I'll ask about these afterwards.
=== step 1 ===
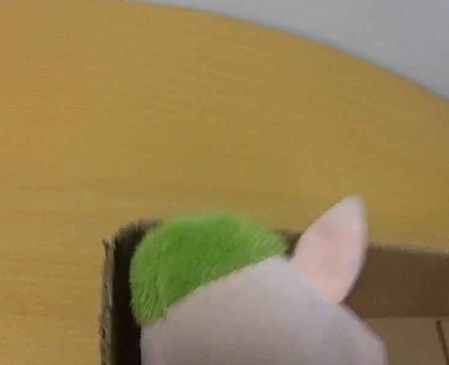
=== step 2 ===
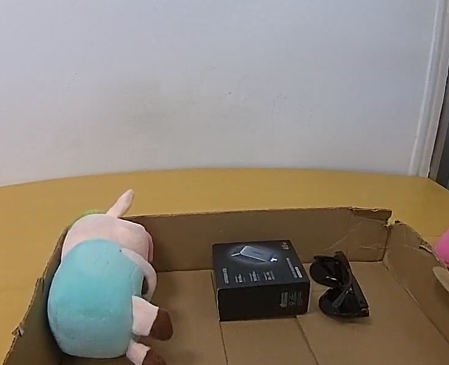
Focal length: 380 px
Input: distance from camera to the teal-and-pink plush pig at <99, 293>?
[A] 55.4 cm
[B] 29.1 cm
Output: [B]
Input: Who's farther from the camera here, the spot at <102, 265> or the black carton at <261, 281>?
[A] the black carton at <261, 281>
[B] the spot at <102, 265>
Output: [A]
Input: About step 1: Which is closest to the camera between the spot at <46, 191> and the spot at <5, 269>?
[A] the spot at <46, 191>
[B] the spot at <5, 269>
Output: [B]
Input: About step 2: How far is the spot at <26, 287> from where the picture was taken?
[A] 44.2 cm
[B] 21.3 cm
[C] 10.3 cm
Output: [A]
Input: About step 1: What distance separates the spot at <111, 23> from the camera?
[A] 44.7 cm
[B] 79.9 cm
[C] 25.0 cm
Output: [A]
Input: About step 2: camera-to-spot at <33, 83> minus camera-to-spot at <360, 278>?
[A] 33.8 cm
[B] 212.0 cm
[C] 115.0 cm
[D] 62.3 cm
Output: [A]
